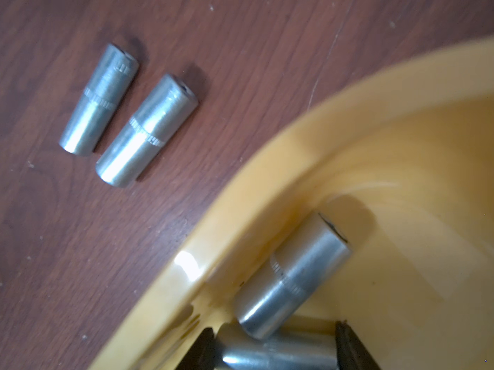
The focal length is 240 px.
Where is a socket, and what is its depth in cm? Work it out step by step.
Position in the image: (282, 358)
Endpoints: (218, 347), (336, 362)
Size in the image = √((336 - 218)² + (362 - 347)²) = 119 px
Physical size ≈ 4.5 cm
Distance from the camera = focal length · physical size / size in the image = 240 · 4.5 / 119 = 9.1 cm
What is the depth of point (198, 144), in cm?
9.9
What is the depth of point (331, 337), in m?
0.093
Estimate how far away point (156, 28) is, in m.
0.095
